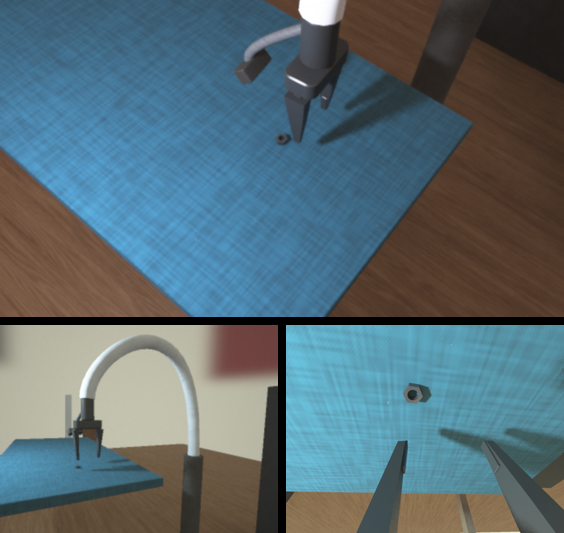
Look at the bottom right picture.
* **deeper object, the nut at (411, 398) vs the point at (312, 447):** the point at (312, 447)
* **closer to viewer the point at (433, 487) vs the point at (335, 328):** the point at (335, 328)
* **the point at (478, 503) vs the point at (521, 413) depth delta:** 223.6 cm
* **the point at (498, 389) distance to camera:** 12.4 cm
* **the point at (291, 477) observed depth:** 20.3 cm
